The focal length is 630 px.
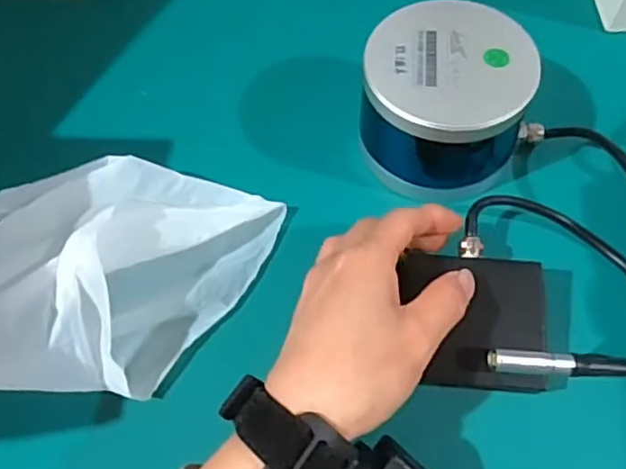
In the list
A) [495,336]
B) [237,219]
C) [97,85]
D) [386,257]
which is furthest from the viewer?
[97,85]

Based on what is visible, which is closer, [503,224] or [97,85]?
[503,224]

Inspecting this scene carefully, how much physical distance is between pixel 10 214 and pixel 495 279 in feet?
0.896

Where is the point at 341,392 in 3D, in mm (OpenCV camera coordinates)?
(11, 64, 261)

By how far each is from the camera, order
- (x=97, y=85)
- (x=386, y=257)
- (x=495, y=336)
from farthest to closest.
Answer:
(x=97, y=85), (x=495, y=336), (x=386, y=257)

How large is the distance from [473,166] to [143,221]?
200mm

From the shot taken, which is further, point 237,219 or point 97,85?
point 97,85

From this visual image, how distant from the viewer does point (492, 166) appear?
39.7cm

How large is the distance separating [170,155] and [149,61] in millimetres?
91

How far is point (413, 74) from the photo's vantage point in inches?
13.99

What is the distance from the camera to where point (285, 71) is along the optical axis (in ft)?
1.567

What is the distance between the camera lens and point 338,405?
260mm

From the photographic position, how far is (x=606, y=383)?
35.1 centimetres

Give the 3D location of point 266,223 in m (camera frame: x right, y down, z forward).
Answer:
(-0.029, -0.007, 0.394)

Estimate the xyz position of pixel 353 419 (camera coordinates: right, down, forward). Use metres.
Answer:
(0.016, 0.075, 0.262)

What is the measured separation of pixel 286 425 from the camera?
0.259 meters

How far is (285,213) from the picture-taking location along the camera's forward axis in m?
0.397

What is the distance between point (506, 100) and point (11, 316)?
28.9 cm

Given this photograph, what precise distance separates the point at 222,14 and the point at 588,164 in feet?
0.976

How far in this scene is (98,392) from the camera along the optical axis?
348mm

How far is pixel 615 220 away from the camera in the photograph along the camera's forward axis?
40.0 centimetres

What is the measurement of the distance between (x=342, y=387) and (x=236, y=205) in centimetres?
15.8

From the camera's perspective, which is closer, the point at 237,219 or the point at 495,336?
the point at 495,336
